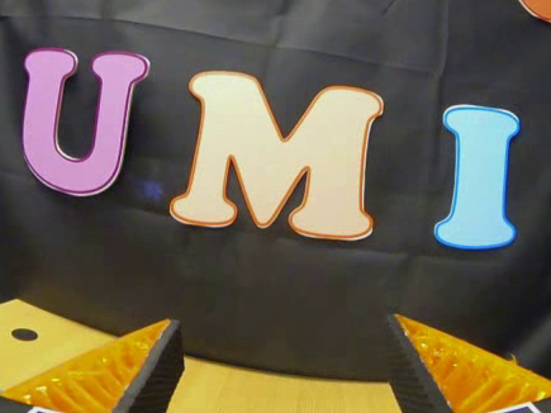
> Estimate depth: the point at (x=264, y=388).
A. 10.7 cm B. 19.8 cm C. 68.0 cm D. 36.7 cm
C. 68.0 cm
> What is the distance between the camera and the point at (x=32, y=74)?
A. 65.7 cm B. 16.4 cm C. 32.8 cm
A. 65.7 cm
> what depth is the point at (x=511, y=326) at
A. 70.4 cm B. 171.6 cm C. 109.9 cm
A. 70.4 cm
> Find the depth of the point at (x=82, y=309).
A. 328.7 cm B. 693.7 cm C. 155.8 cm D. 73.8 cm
D. 73.8 cm
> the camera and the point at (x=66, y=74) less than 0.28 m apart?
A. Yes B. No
B. No
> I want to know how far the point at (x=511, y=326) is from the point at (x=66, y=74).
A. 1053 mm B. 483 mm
A. 1053 mm
